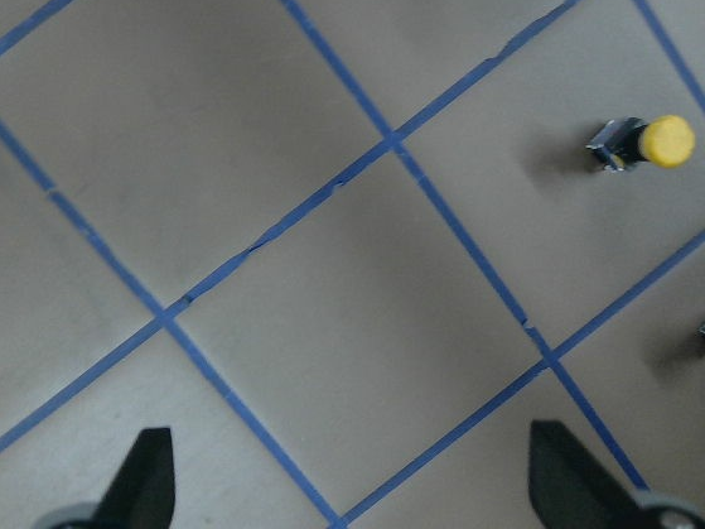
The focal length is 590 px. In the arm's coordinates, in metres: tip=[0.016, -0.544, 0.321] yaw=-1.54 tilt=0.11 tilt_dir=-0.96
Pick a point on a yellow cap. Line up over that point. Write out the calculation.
Yellow cap: pixel (667, 138)
Going straight down, the gripper lands at: (282, 278)
Gap right in the picture ≈ 0.278 m
Gap up in the picture ≈ 0.101 m
Picture right, in the arm's axes = (cos(yaw), sin(yaw)) = (cos(-1.54), sin(-1.54)) = (0.031, -1.000)
Picture up, in the arm's axes = (-sin(yaw), cos(yaw)) = (1.000, 0.031)
Move = gap right × picture right + gap up × picture up = 0.278 × (0.031, -1.000) + 0.101 × (1.000, 0.031) = (0.110, -0.275) m
New position = tip + move = (0.016, -0.544) + (0.110, -0.275) = (0.126, -0.819) m
Length of the move = √(0.110² + (-0.275)²) = 0.296 m
Already lined up (within 0.02 m)? 0.296 ≥ 0.02, so no
